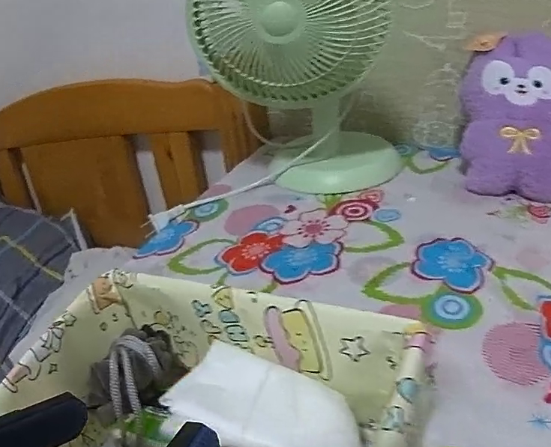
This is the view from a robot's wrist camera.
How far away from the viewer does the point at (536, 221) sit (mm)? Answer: From the viewpoint of this photo, the point at (536, 221) is 441 millimetres away.
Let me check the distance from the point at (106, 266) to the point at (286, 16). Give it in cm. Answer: The estimated distance from the point at (286, 16) to the point at (106, 266) is 44.7 centimetres.
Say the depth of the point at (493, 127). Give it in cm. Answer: The estimated depth of the point at (493, 127) from the camera is 48.1 centimetres.
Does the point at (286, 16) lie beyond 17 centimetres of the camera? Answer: Yes
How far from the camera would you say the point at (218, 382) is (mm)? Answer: From where the picture was taken, the point at (218, 382) is about 203 millimetres away.
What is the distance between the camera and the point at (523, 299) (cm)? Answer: The point at (523, 299) lies at roughly 33.6 centimetres from the camera.
